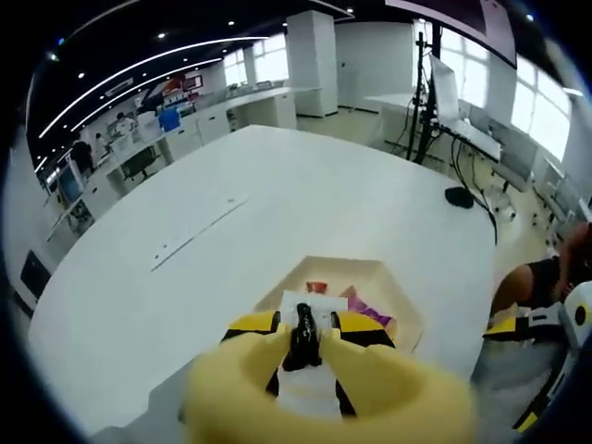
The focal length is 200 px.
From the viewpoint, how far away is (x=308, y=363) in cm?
11.1

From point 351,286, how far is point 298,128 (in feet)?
11.147

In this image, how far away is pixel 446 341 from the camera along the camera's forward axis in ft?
0.612

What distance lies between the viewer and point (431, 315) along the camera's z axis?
0.221 m

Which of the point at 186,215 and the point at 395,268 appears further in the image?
the point at 186,215

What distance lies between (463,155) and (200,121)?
3811mm

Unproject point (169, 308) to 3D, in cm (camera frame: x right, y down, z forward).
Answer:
(-23.4, 14.4, 25.7)

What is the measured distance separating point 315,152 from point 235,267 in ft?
1.518

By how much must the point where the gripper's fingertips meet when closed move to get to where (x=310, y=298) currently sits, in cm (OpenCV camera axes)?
(0.7, 0.7, 2.1)

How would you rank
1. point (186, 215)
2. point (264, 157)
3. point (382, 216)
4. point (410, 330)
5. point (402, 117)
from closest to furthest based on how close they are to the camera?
point (410, 330), point (382, 216), point (186, 215), point (264, 157), point (402, 117)

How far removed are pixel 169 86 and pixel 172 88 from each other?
13.7cm

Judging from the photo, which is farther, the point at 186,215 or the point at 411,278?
the point at 186,215

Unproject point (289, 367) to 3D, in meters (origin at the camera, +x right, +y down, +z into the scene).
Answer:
(-0.011, 0.099, 0.109)

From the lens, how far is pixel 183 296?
27.5 cm

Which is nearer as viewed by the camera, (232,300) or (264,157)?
(232,300)

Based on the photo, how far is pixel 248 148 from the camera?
2.305ft

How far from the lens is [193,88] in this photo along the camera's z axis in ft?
10.736

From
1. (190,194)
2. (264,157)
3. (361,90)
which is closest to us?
(190,194)

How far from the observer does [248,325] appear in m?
0.087

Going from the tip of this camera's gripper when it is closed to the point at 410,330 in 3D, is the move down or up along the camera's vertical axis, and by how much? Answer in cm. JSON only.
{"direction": "down", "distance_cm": 8.6}

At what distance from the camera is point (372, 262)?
0.266 metres

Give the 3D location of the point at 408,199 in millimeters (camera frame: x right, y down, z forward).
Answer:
(244, -61, 410)

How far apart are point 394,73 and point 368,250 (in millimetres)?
4435

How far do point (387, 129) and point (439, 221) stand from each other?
1998mm

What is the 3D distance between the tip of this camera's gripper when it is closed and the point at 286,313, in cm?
1.9

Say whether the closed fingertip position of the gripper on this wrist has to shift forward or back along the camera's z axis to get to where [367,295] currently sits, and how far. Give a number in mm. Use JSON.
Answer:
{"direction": "forward", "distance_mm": 135}

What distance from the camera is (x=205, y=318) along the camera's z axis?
249 mm
